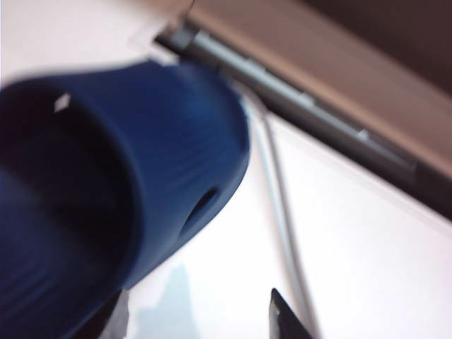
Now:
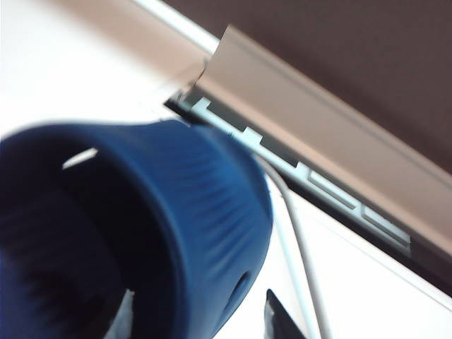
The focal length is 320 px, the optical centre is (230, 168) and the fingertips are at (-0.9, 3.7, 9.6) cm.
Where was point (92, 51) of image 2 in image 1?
out of view
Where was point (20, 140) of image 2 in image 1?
[9, 90]
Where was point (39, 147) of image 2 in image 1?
[27, 98]
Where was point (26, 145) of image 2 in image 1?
[15, 97]
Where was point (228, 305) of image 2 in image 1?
[189, 219]
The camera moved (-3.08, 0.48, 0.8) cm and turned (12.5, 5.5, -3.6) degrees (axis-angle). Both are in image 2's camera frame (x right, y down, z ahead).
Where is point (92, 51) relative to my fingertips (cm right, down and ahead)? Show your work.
Match in image 1: out of view, so can't triangulate
Estimated depth ≈ 28.6 cm
Right of the camera = (x − centre x) × depth ÷ focal length = (92 − 230) × 28.6 ÷ 320 = -12.3 cm
Down from the camera = (y − centre y) × depth ÷ focal length = (51 − 168) × 28.6 ÷ 320 = -10.5 cm
From the fingertips = (right, down, depth) − fingertips = (-12.3, -10.5, 28.6) − (-0.9, 3.7, 9.6) = (-11.4, -14.2, 19.0) cm
Is that point where the fingertips would close? no
